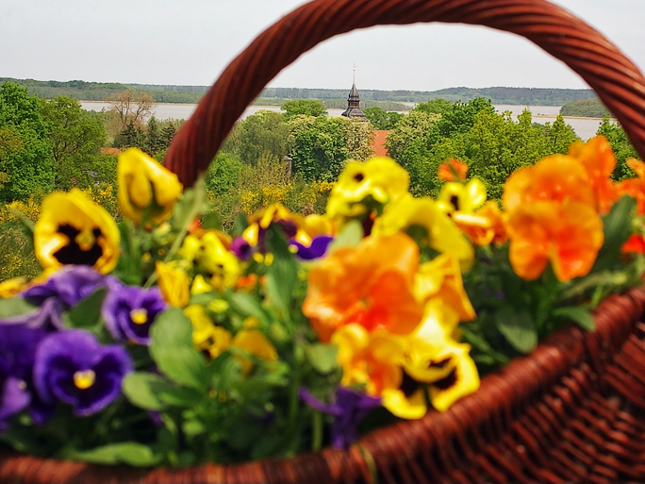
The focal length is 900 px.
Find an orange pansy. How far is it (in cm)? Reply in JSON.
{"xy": [366, 287], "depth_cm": 44.7}
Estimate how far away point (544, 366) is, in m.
0.478
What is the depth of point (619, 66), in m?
0.551
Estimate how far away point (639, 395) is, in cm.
51.1
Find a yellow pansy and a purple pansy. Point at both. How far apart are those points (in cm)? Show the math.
Yellow pansy: pixel (433, 367), depth: about 47.2 cm
Purple pansy: pixel (3, 375), depth: about 45.5 cm
Difference in the image plane: about 21.9 cm
Depth difference = 47.2 - 45.5 = 1.7 cm
Total distance = sqrt(difference in the image plane^2 + depth difference^2) = sqrt(21.9^2 + 1.7^2) = 22.0 cm
